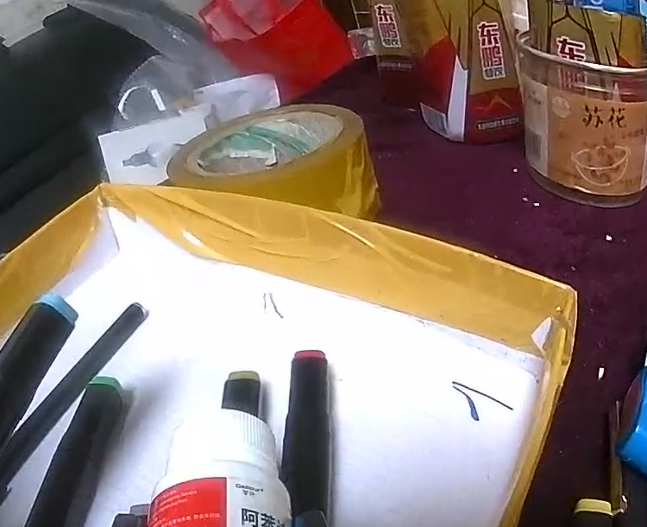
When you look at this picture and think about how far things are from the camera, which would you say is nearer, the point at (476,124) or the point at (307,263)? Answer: the point at (307,263)
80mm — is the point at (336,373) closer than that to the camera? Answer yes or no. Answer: no
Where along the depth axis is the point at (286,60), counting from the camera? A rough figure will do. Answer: 984mm
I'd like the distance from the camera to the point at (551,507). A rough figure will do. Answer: 144mm
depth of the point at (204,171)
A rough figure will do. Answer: 270mm
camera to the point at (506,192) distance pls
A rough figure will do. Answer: 296mm
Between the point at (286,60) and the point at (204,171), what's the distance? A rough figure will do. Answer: 796mm
